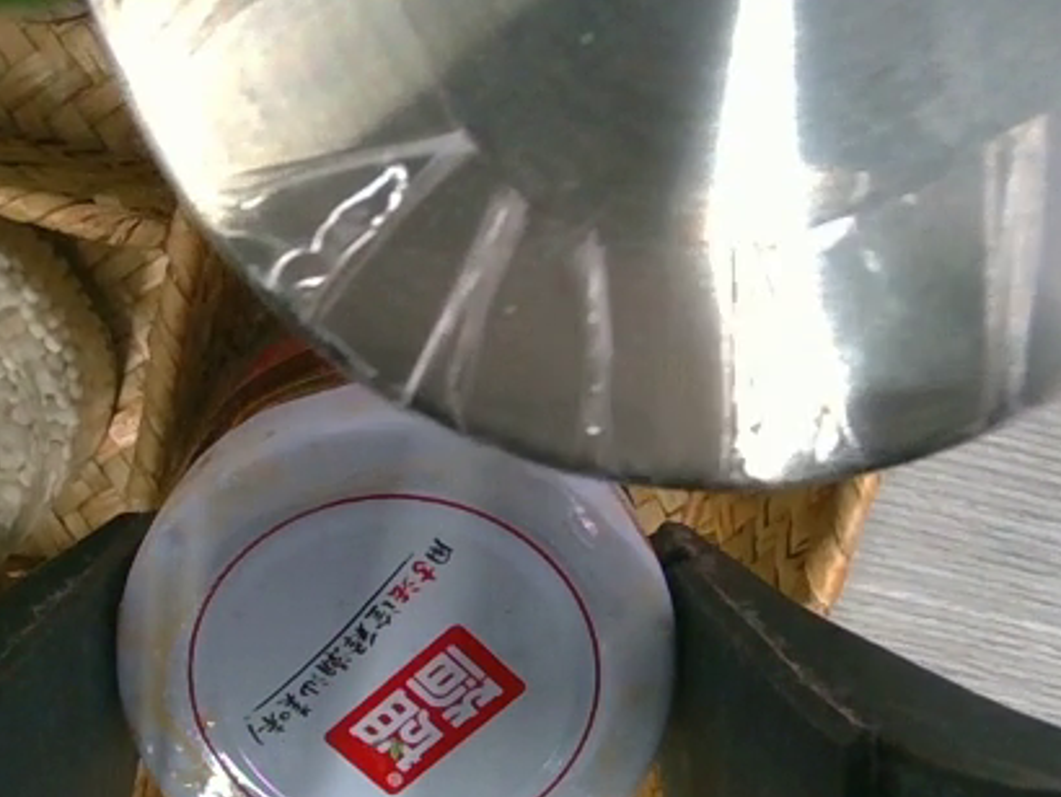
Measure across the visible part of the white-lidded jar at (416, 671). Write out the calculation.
Physical size: about 6.1 cm
Edges: (137, 564), (652, 762)
Size in pixels = sqrt((652 - 137)^2 + (762 - 564)^2) = 552 px
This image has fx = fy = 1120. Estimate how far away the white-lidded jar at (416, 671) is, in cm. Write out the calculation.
Distance from the camera = focal length * physical size / size in pixels = 1120 * 6.1 / 552 = 12.4 cm
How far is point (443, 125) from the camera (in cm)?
5.5
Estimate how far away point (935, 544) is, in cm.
23.0
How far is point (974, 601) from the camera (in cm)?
23.3
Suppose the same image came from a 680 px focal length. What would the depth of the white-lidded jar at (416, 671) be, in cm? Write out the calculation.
Distance from the camera = focal length * physical size / size in pixels = 680 * 6.1 / 552 = 7.5 cm
